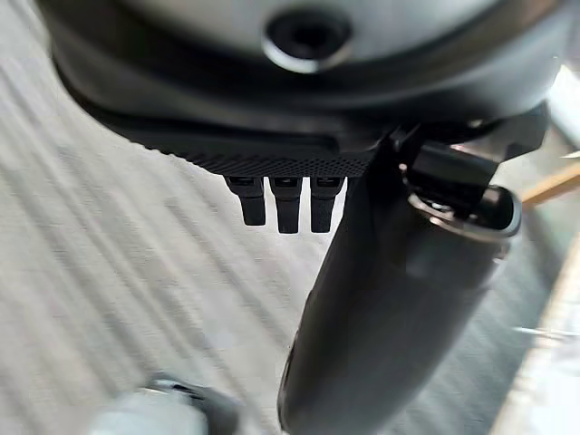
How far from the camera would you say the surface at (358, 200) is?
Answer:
66mm
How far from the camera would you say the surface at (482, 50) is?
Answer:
42mm
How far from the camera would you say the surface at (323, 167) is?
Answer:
77mm
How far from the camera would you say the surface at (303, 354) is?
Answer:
90mm
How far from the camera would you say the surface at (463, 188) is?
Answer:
59mm
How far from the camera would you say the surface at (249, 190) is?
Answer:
143mm
